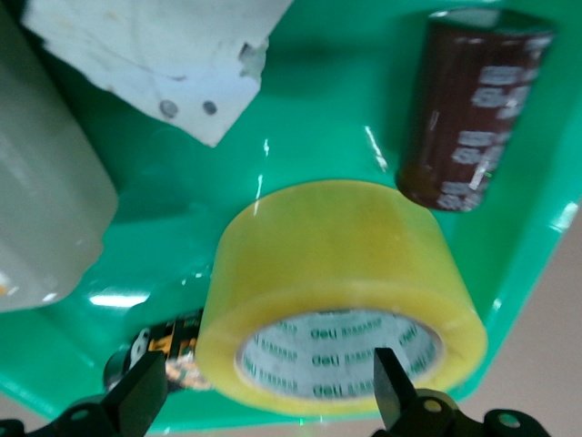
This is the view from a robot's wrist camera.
**Between point (42, 118) and point (205, 374), which is nearer the lens?
[a] point (42, 118)
[b] point (205, 374)**
a

**26 centimeters — is point (451, 346) closer than that to the camera?
[a] No
[b] Yes**
b

**For this image, is the camera closer to point (25, 199) or not, when compared with point (99, 140)?
[a] No
[b] Yes**
b

**What distance is there between point (475, 322) and point (205, 374)?
[a] 30 centimeters
[b] 10 centimeters
[c] 17 centimeters
[d] 6 centimeters**
b

**dist point (451, 346) to point (42, 118)?
[a] 15 centimeters
[b] 7 centimeters
[c] 32 centimeters**
a

